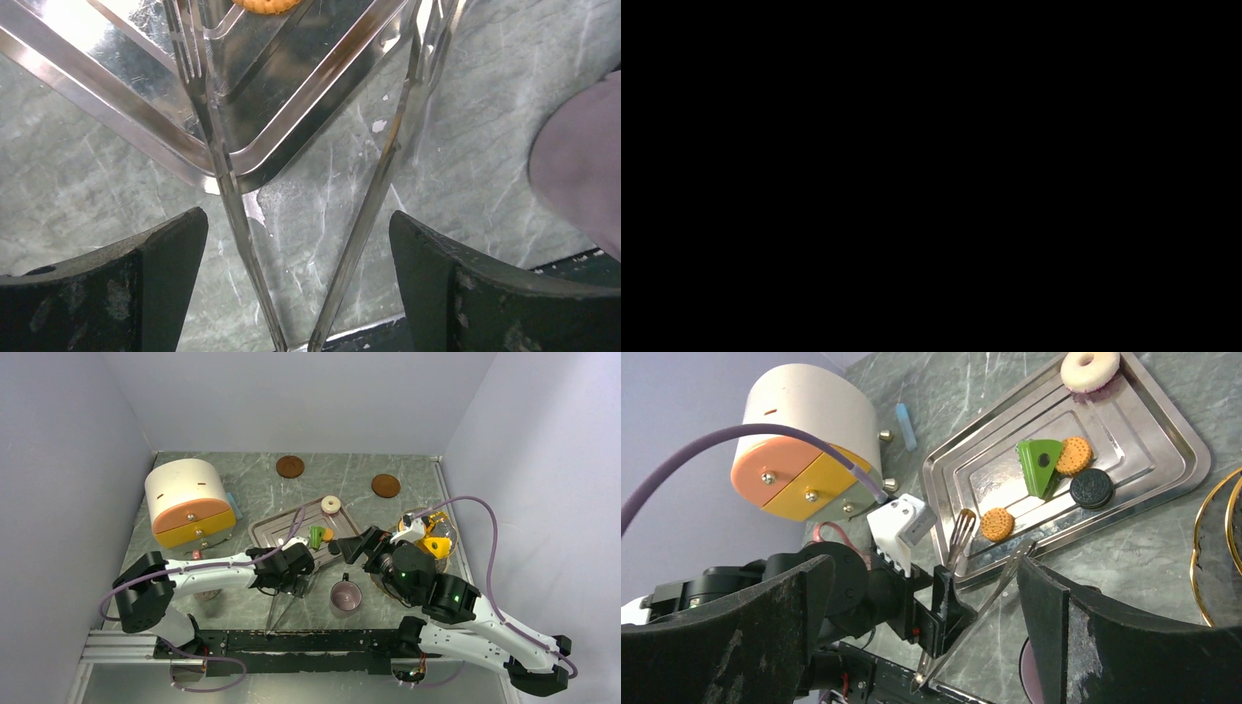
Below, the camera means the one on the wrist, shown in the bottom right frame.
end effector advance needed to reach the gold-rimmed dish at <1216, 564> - 8.0 cm
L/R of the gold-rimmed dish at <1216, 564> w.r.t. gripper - right
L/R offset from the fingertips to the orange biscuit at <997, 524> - 8.7 cm to the right
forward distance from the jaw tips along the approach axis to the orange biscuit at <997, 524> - 20.5 cm
